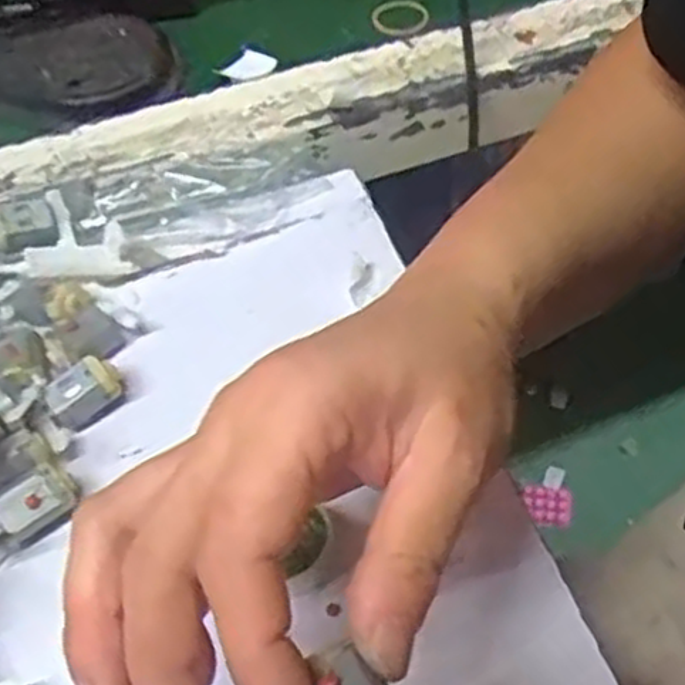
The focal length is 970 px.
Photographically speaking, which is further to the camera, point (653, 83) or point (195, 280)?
point (195, 280)

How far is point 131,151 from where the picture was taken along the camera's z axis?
0.465m

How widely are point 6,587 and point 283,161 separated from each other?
219 mm

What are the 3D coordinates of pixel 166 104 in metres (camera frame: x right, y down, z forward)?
(-0.083, -0.115, 0.484)

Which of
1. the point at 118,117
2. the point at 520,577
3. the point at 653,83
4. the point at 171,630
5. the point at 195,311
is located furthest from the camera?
the point at 118,117

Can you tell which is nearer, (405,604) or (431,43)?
(405,604)

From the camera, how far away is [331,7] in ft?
1.764

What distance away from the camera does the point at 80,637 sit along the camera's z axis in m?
0.241

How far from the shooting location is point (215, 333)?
0.421m

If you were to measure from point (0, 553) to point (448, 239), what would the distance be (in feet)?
0.628

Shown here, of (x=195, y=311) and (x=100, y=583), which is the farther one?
(x=195, y=311)

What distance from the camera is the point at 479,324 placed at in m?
0.270

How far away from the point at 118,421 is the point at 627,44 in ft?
0.836

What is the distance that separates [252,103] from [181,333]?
5.12 inches

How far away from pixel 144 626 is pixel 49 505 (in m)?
0.143

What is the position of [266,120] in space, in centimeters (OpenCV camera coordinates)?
(-3.5, -10.6, 47.0)

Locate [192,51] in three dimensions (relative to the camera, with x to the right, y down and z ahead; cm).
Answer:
(-7.5, -14.9, 51.3)

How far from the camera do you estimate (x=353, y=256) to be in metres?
0.436

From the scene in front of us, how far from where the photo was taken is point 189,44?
0.519 metres

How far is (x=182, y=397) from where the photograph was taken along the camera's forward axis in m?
0.401

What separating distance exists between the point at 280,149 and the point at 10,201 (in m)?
0.119

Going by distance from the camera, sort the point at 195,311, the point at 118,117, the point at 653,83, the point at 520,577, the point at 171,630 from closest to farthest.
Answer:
the point at 171,630, the point at 520,577, the point at 653,83, the point at 195,311, the point at 118,117

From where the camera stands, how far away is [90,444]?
386mm
